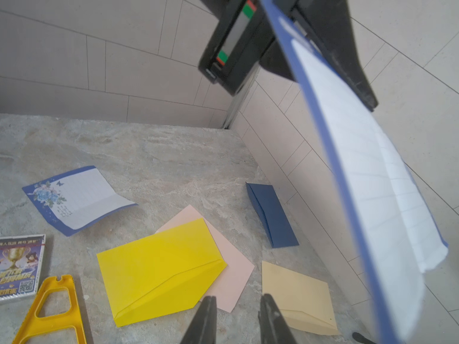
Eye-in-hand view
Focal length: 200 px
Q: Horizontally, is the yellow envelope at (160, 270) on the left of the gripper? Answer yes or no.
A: yes
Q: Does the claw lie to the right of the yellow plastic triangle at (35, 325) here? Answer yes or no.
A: yes
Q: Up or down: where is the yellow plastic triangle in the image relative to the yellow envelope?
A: down
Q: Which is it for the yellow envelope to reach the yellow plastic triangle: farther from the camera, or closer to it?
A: closer
